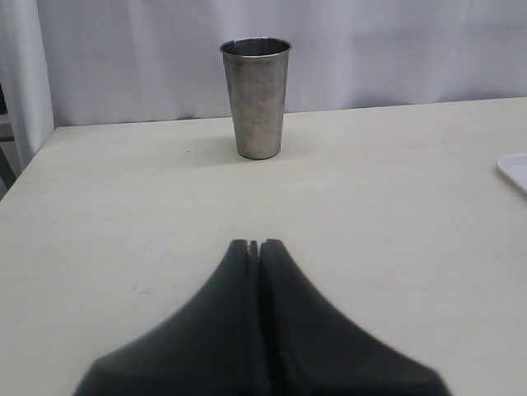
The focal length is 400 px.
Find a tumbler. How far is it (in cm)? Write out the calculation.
Location: (257, 96)
Opposite edges: (255, 38), (255, 159)
Apparent size = 159 − 38 = 121 px
Real size ≈ 15.9 cm
Depth = focal length × real size ÷ apparent size = 400 × 15.9 ÷ 121 = 52.6 cm
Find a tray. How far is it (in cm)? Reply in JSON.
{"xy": [515, 169], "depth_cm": 50.4}
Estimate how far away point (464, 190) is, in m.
0.472
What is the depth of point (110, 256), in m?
0.395
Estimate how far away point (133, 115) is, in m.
0.664
